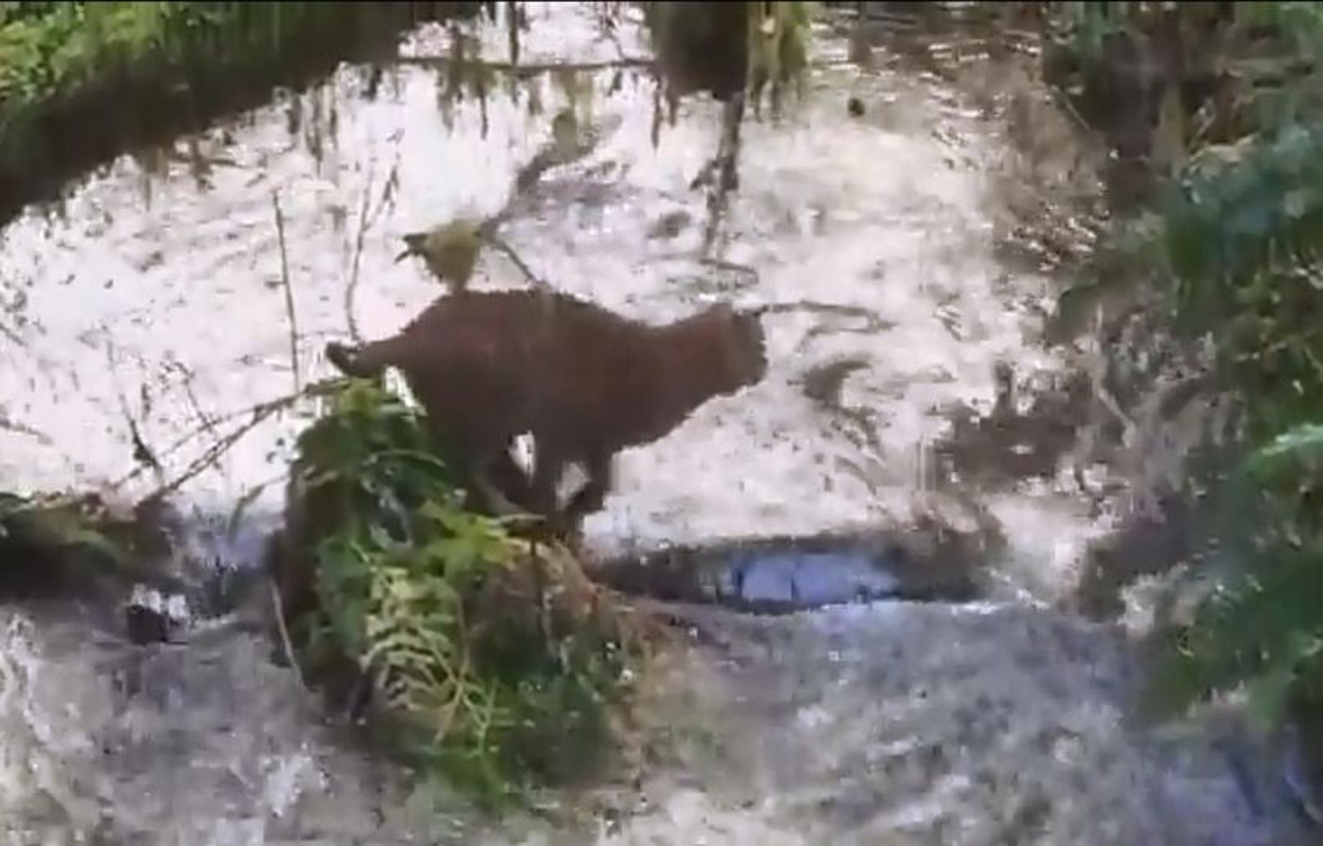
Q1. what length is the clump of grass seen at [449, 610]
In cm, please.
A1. 69 cm

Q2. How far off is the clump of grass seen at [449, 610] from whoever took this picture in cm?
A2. 489 cm

